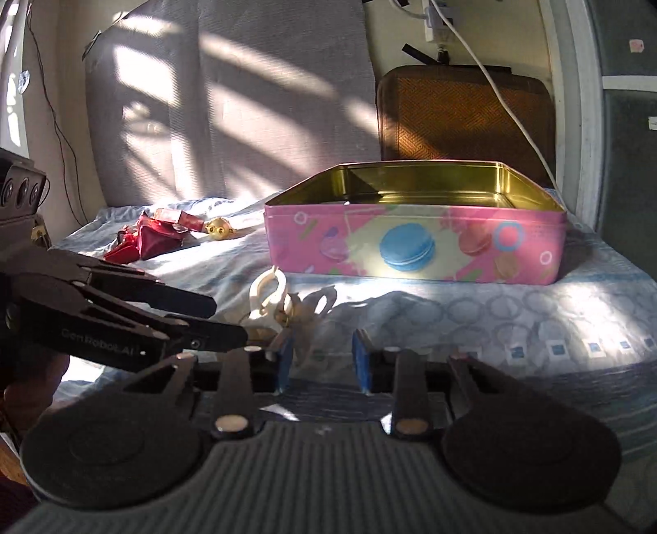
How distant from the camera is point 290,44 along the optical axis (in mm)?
477

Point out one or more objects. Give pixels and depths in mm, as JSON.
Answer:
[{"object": "grey curtain", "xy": [246, 103], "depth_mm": 547}]

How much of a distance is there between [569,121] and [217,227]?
0.668m

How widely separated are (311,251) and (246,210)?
30.7 cm

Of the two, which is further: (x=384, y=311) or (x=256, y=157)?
(x=256, y=157)

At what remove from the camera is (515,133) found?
1.498 ft

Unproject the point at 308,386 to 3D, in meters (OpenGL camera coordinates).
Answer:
(-0.009, -0.071, -0.172)

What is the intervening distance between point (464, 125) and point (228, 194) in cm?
51.1

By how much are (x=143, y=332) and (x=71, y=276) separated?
0.084 metres

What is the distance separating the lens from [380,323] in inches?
8.58

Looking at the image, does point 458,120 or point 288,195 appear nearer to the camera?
point 288,195

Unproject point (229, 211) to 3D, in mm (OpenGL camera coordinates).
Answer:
(-192, 111, -595)

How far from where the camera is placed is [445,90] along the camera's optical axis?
1.485 feet

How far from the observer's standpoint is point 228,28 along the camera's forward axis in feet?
1.534

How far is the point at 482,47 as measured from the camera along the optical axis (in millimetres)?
415

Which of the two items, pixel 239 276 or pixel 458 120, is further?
pixel 458 120

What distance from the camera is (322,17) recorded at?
1.450 feet

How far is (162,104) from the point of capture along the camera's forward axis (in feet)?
1.863
